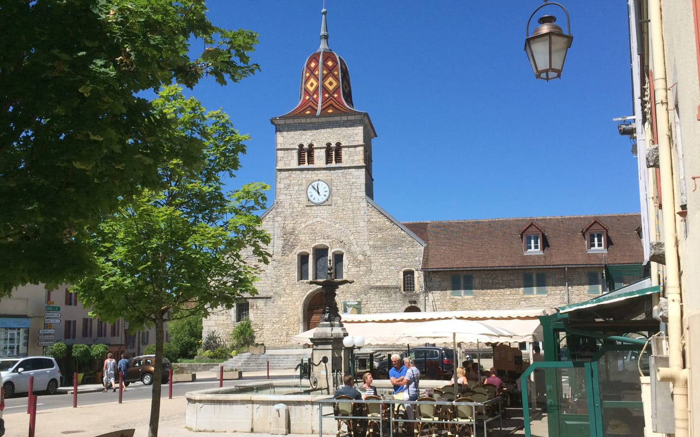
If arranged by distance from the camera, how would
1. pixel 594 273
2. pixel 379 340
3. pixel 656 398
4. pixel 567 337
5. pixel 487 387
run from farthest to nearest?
1. pixel 594 273
2. pixel 379 340
3. pixel 487 387
4. pixel 567 337
5. pixel 656 398

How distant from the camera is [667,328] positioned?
6.71 m

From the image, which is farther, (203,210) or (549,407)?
(203,210)

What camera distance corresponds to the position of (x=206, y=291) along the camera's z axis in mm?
11617

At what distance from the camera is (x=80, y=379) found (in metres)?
29.2

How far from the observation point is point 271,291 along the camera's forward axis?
36250 millimetres

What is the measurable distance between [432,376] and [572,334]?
1156 centimetres

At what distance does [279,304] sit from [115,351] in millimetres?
12386

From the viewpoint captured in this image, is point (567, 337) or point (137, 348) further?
point (137, 348)

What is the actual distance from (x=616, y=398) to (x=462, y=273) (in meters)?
27.6

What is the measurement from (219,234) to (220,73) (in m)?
5.22

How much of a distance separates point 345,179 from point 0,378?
29688mm

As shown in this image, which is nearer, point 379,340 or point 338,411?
point 338,411

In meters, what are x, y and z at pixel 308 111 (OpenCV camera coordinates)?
(-2.43, -6.26, 38.72)

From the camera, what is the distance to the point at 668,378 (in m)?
5.03

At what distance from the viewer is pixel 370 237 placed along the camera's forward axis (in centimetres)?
3609

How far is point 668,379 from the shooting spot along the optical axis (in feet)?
16.5

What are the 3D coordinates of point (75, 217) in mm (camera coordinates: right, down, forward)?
(-2315, -6, 5586)

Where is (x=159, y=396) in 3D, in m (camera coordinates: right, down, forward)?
(-3.07, 2.88, 10.71)

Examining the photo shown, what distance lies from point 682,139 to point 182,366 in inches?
1222

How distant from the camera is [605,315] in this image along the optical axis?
8.27 m

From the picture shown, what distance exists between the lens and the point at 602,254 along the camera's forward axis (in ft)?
113

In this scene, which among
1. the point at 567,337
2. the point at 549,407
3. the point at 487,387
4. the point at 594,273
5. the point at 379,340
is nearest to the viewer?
the point at 549,407
